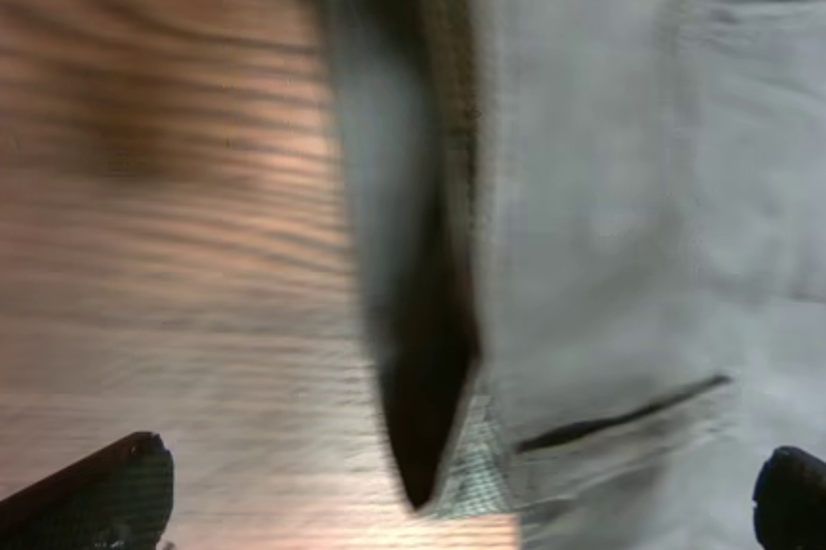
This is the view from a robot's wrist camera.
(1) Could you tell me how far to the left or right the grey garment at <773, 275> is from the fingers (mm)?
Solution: right 92
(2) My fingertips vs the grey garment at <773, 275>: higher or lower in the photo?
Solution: lower
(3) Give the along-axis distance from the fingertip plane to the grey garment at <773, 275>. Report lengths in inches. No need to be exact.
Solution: 4
